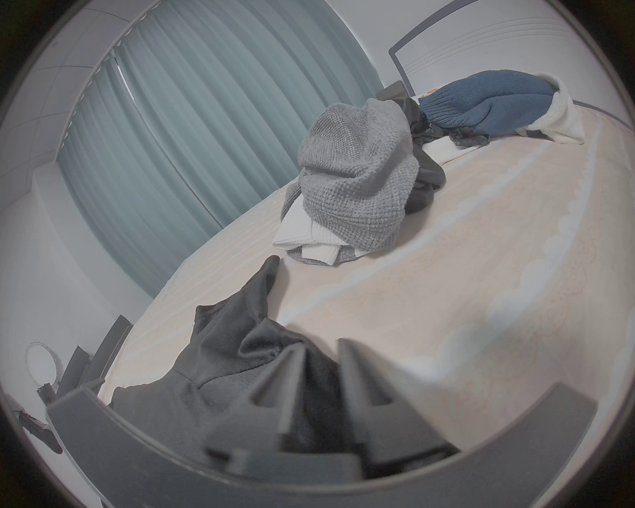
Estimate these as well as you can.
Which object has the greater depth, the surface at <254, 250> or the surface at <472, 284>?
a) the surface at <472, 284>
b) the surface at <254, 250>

b

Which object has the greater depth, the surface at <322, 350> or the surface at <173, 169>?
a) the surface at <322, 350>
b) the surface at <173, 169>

b

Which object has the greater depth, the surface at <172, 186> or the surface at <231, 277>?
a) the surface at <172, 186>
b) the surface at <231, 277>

a

